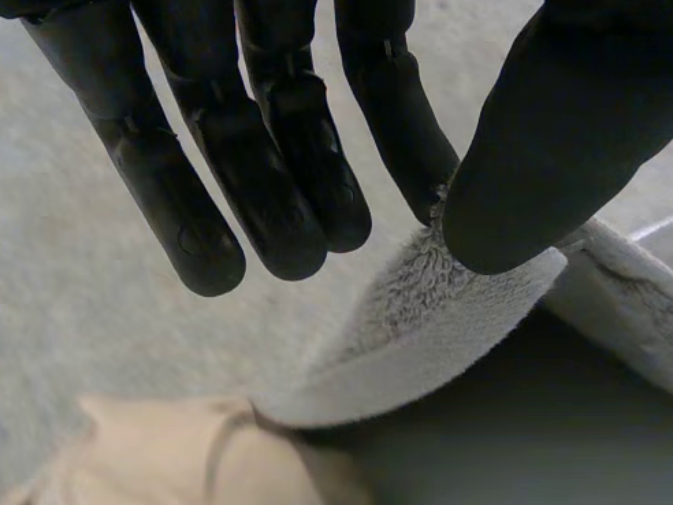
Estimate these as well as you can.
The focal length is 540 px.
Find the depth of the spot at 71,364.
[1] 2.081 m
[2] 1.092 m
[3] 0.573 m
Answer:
[3]
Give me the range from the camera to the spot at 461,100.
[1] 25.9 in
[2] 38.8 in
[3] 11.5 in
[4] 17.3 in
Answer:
[1]
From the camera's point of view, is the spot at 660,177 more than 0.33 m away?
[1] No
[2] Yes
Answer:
[2]
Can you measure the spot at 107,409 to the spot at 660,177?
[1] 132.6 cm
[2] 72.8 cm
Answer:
[2]
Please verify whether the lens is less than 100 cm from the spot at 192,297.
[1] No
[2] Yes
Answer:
[2]
